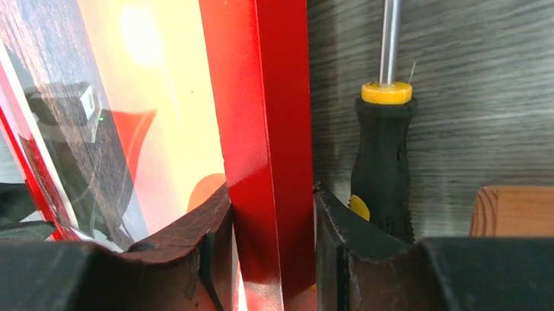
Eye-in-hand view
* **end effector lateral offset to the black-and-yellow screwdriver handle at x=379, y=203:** Right by 38mm
